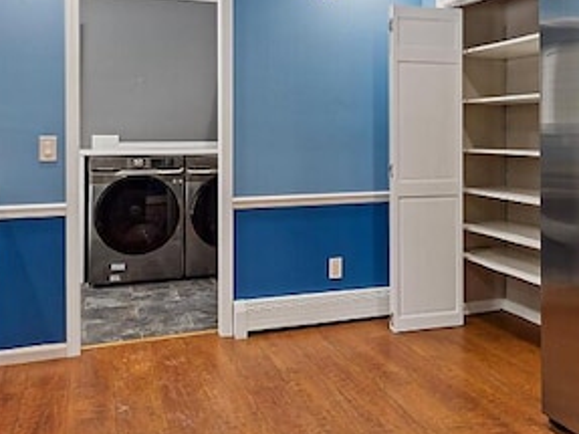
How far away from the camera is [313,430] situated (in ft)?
9.05

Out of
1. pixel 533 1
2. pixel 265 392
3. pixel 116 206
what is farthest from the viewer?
pixel 116 206

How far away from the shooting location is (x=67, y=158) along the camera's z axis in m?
3.58

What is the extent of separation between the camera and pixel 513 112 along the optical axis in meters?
4.14

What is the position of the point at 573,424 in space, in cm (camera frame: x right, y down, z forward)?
(109, 79, 252)

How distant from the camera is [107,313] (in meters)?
4.49

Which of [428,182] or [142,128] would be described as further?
[142,128]

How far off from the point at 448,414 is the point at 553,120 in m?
1.32

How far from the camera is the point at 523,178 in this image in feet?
13.4

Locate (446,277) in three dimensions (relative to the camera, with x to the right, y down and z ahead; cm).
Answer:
(96, 36, 395)

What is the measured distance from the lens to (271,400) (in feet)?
10.0

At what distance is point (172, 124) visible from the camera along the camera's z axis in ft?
18.5

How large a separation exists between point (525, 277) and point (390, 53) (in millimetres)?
1484

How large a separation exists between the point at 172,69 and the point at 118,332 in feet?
7.99

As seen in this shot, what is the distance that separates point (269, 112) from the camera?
3904 mm

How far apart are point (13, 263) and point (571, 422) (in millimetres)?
2764

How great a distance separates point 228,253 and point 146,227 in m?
1.41

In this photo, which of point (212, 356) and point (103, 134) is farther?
point (103, 134)

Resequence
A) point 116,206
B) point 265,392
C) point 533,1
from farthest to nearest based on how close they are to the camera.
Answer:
point 116,206
point 533,1
point 265,392

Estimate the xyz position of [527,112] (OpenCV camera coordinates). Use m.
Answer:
(1.53, -0.67, 4.01)

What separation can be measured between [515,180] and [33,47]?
2.97 metres

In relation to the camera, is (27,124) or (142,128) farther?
(142,128)

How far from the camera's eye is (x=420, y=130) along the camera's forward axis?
3780 mm
